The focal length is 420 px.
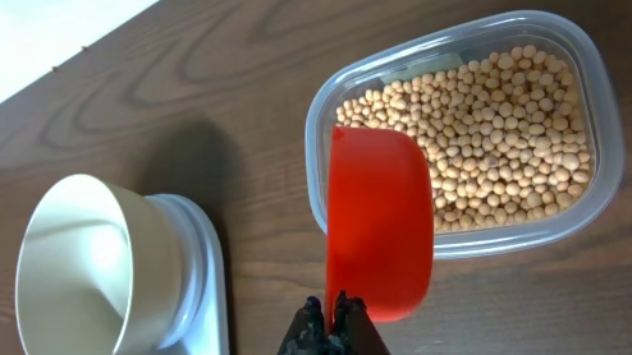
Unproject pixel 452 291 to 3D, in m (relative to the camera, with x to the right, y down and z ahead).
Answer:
(0.090, 0.076, 0.271)

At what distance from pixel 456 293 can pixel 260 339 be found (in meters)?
0.169

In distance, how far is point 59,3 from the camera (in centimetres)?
47.5

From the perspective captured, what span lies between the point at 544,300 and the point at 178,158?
34.9cm

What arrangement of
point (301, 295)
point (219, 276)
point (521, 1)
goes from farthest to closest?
point (219, 276)
point (301, 295)
point (521, 1)

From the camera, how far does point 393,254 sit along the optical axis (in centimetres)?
10.2

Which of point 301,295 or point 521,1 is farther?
point 301,295

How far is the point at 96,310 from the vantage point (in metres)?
0.388

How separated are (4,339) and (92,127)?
32.8 centimetres

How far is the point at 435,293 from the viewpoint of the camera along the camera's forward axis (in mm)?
276

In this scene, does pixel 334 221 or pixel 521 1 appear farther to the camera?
pixel 521 1

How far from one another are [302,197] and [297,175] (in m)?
0.020

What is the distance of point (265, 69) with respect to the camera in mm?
386

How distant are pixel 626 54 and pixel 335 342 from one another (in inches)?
10.39

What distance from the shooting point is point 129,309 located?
28.1 centimetres

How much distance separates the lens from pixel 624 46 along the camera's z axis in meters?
0.242

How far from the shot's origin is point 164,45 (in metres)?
0.472

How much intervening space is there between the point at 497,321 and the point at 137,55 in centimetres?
46.8

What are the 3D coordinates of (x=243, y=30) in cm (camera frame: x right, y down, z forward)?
(-7.0, -14.4, 40.9)

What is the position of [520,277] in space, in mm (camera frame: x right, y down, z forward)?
(125, 62, 251)

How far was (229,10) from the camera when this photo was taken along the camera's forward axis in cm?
42.4

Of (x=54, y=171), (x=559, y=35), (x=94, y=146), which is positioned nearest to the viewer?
(x=559, y=35)

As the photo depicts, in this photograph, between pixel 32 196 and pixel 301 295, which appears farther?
pixel 32 196
